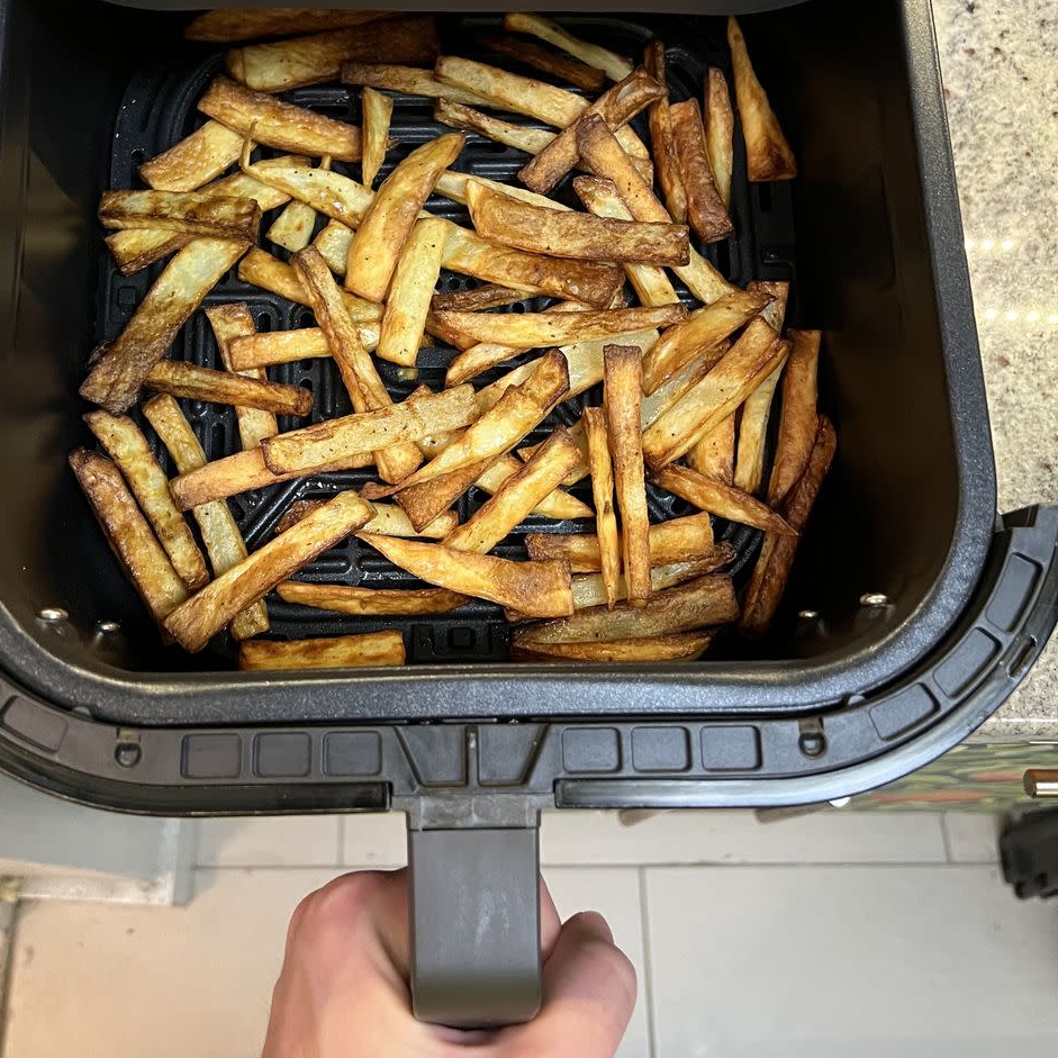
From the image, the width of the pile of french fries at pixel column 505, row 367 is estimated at 20 cm.
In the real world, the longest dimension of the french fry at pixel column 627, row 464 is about 7 cm.
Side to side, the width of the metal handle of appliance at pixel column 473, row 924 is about 3 cm.
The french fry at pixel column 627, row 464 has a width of 1 cm.
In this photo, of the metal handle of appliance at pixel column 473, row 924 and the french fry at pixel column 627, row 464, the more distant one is the french fry.
